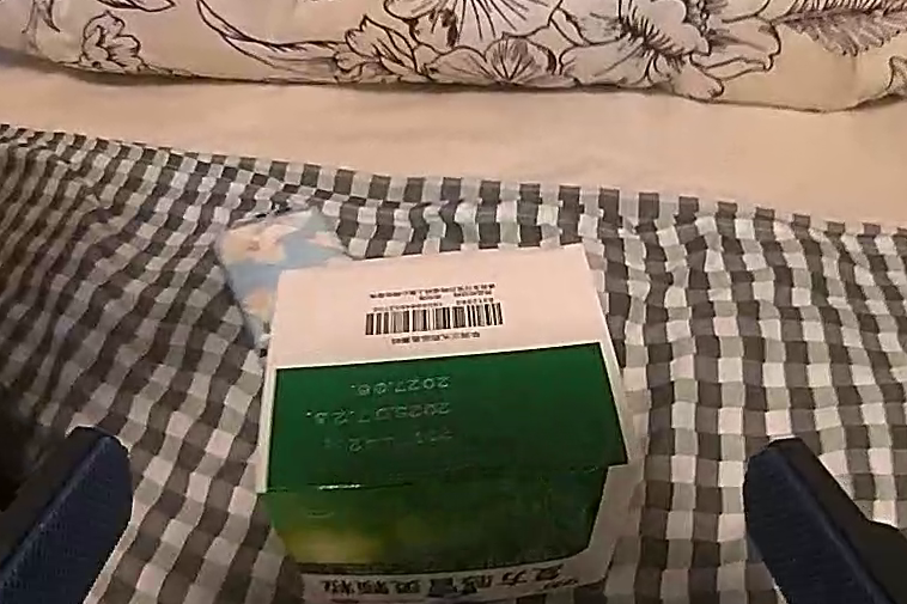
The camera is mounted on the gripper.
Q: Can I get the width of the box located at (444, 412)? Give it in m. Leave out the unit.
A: 0.089
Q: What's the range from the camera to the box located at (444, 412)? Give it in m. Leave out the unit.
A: 0.175
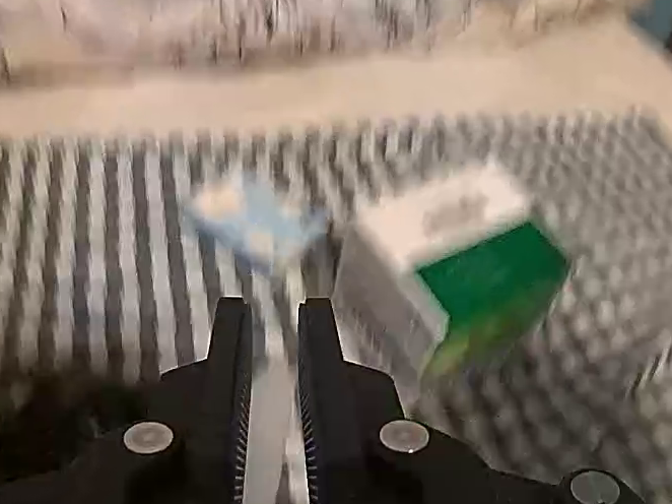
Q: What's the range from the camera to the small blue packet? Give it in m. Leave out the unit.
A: 0.366
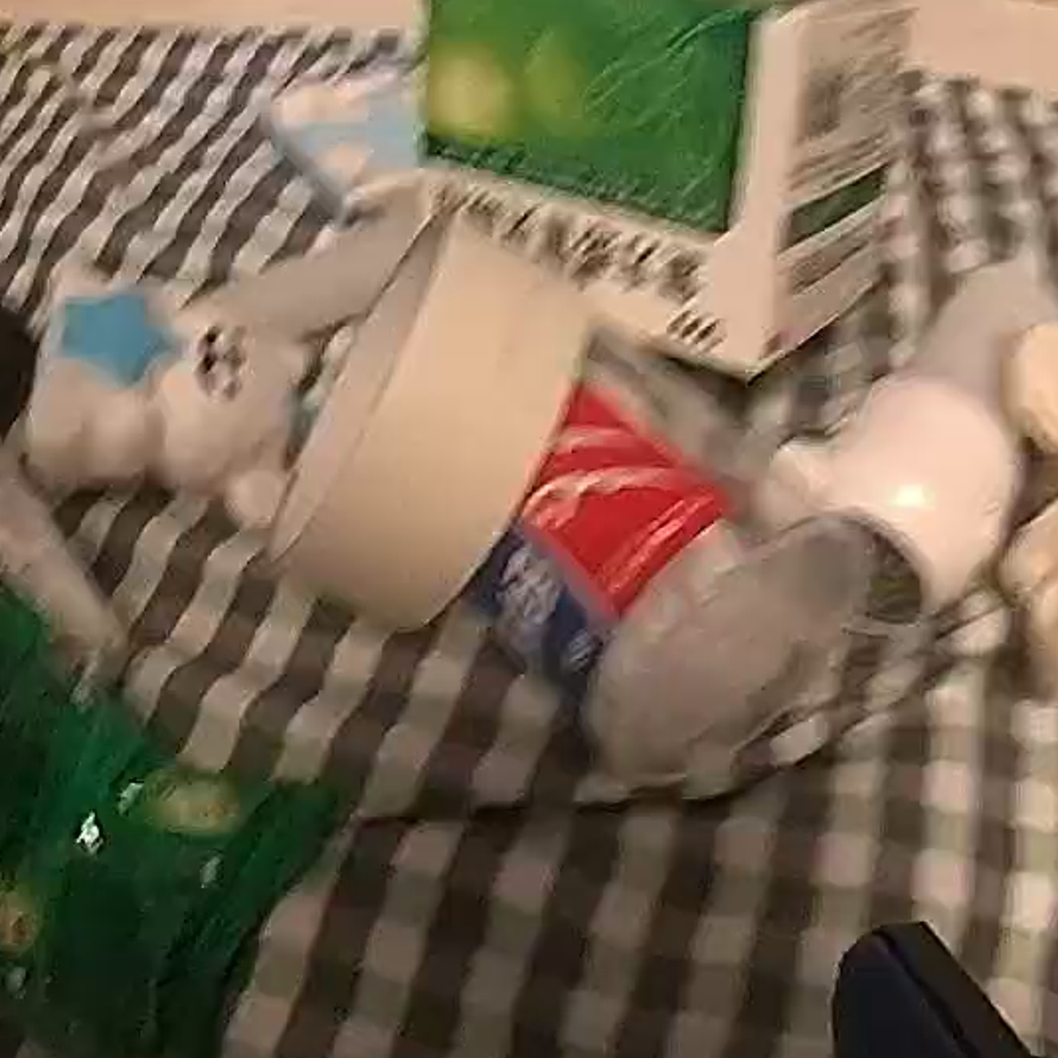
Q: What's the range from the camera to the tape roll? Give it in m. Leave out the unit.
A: 0.211
